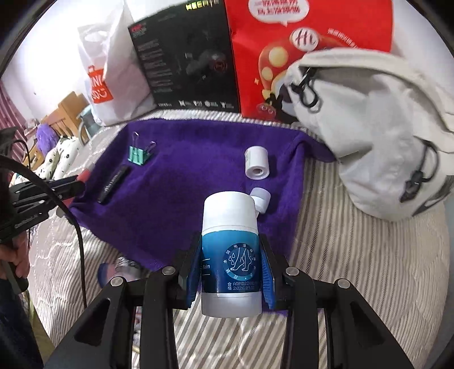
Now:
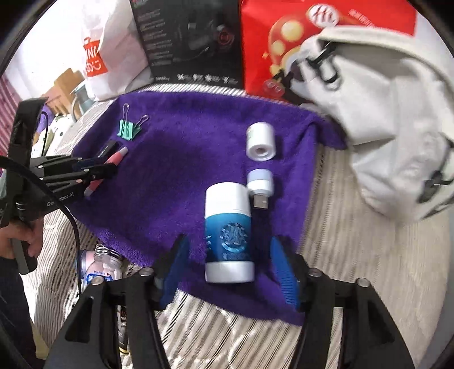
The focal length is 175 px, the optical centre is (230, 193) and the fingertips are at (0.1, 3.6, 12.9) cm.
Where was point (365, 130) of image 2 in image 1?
[346, 143]
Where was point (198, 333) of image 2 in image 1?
[211, 330]
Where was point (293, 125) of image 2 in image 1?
[284, 145]
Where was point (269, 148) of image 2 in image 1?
[264, 168]
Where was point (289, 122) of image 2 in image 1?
[280, 142]
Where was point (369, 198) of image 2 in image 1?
[357, 203]
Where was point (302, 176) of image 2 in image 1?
[293, 190]
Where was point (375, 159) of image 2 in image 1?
[358, 168]
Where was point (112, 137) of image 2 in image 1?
[124, 162]
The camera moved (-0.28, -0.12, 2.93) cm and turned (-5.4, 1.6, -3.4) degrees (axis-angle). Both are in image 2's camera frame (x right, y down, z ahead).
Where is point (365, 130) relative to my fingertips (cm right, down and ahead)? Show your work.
Match in image 1: (346, 143)
Lens distortion: too large to triangulate
Depth ≈ 11.1 cm
Right of the camera ≈ 11.8 cm
Down from the camera ≈ -5.5 cm
From the fingertips = (right, down, depth) − fingertips = (11.8, -5.5, 11.1) − (0.1, 3.6, 12.9) = (11.7, -9.1, -1.8) cm
Would closing now pinch that exact spot? no
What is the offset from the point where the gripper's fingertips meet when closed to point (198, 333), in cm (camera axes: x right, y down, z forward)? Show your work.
Match in image 1: (211, 330)
Lens distortion: significant, but it mostly cancels in the depth
With the camera's turn undone = (211, 330) rotated by (5.4, -1.6, 3.4) degrees = (200, 304)
Disparity in y = 304 − 333 = -29 px
Pixels from centre = 304 − 193 = 111 px
Depth = (focal length × move down − pixels from centre × move ahead) / disparity = (175 × (-0.12) − 111 × 2.93) / (-29) = (-21 − 325.23) / (-29) = -346.23 / (-29) = 11.9 cm
Right of the camera ≈ -3.0 cm
Down from the camera ≈ 12.7 cm
From the fingertips = (right, down, depth) − fingertips = (-3.0, 12.7, 11.9) − (0.1, 3.6, 12.9) = (-3.1, 9.1, -1.0) cm
Would closing now pinch that exact spot? no
